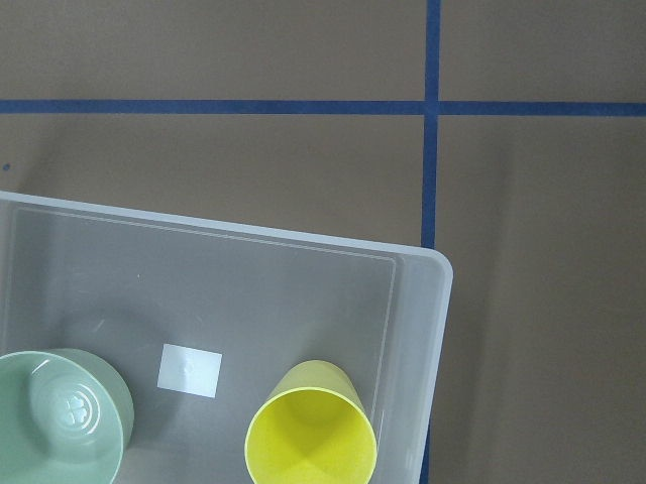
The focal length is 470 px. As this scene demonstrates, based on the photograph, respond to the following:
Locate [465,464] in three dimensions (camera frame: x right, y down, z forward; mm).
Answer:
(108, 167, 356)

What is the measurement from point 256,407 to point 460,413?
0.154 m

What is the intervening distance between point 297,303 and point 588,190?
0.748 feet

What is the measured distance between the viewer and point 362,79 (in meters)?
0.338

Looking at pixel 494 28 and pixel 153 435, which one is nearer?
pixel 494 28

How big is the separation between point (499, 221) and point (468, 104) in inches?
3.45

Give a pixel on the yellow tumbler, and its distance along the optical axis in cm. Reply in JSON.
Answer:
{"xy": [311, 429], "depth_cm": 33.7}

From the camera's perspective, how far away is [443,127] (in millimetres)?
340

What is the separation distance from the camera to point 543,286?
1.134 feet

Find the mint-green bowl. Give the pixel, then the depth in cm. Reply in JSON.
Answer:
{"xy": [61, 417], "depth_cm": 35.9}

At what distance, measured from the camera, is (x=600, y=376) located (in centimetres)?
34.9

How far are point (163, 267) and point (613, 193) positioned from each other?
33.5 cm

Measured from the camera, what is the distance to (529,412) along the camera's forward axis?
1.155 feet

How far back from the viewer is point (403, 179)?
34.3 cm

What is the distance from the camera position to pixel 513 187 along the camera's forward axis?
0.341 m

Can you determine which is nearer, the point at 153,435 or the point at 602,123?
the point at 602,123

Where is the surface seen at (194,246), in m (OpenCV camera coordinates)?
(-0.096, 0.001, 0.349)

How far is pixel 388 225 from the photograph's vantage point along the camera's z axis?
1.136ft
